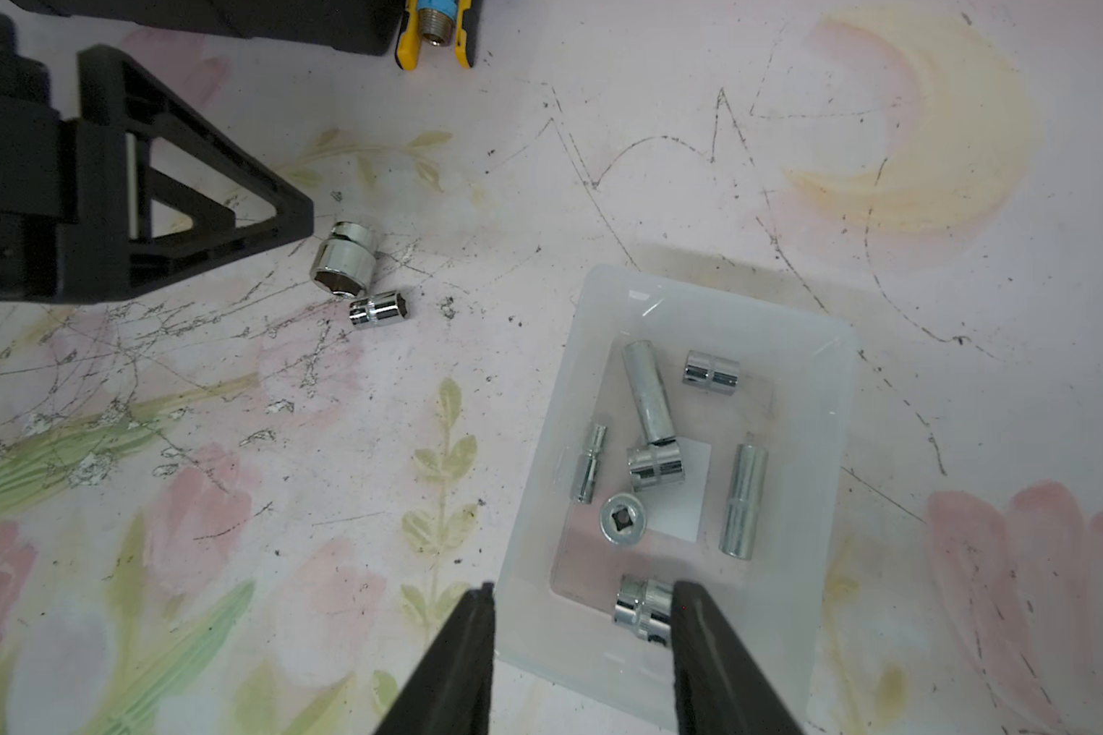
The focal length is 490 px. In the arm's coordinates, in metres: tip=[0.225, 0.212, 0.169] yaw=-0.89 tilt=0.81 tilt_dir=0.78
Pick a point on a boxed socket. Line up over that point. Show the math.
Boxed socket: pixel (641, 605)
Spot straight below the gripper: (612, 557)
Error right in the picture ≈ 0.013 m
Error up in the picture ≈ -0.020 m
Picture right, in the arm's axes = (cos(yaw), sin(yaw)) = (cos(-0.89), sin(-0.89)) = (0.629, -0.777)
Picture up, in the arm's axes = (-sin(yaw), cos(yaw)) = (0.777, 0.629)
Move = error right * picture right + error up * picture up = 0.013 * (0.629, -0.777) + (-0.020) * (0.777, 0.629) = (-0.007, -0.023) m
Target = tip + move = (0.225, 0.212) + (-0.007, -0.023) = (0.218, 0.189) m
Length of the move = sqrt((-0.007)^2 + (-0.023)^2) = 0.024 m
Lined up already (within 0.02 m)? 0.024 >= 0.02, so no
